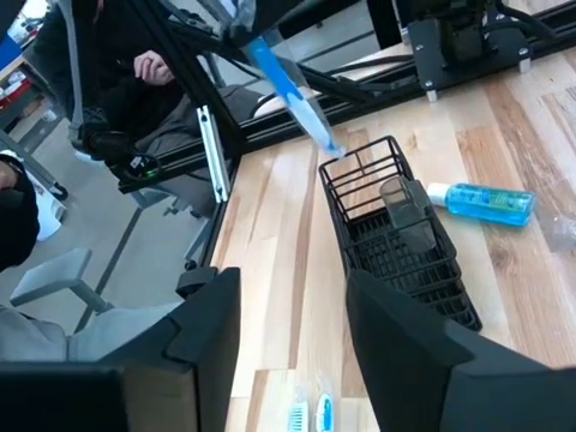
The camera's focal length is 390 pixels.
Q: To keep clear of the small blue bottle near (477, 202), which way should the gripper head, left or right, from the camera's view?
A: Left.
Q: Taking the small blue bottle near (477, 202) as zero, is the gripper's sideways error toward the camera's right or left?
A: Left.
